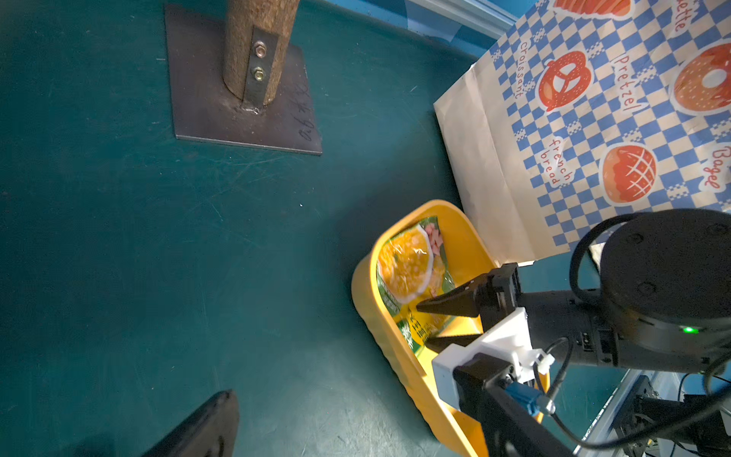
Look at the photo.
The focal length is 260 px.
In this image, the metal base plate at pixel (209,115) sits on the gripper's left.
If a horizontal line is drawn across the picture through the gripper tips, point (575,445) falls below it.
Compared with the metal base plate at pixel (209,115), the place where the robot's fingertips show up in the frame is lower.
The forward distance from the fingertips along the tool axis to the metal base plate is 20.5 cm.
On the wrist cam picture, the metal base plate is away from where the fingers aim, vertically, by 7.8 cm up.
